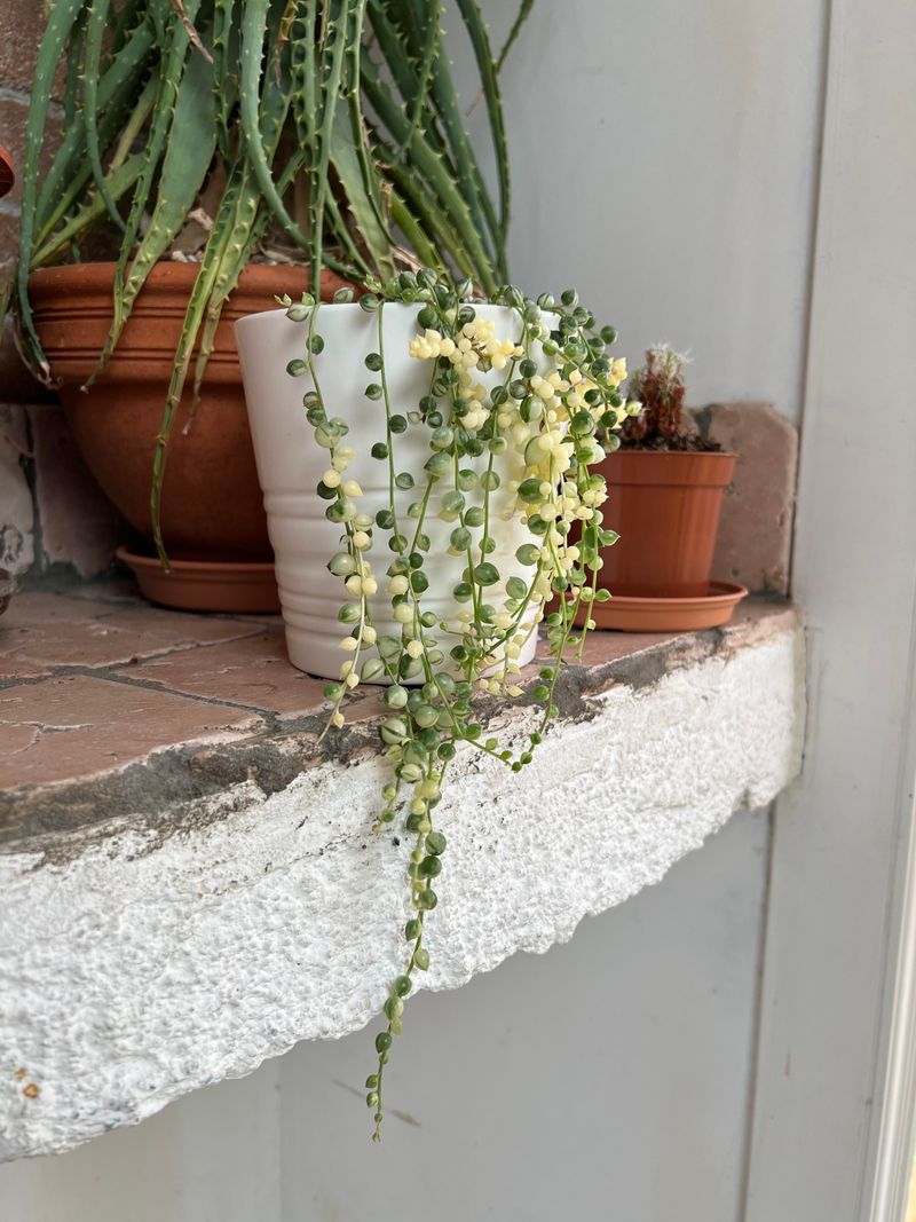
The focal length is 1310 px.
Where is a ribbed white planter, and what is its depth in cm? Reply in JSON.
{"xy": [368, 427], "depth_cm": 43.9}
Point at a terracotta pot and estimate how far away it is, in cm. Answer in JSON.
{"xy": [140, 397], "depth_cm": 56.4}
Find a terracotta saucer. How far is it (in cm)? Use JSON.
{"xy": [205, 584], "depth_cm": 59.9}
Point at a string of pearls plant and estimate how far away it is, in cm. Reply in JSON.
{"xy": [459, 489], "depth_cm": 42.8}
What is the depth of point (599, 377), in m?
0.45
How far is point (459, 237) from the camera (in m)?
0.61
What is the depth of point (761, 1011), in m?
0.68
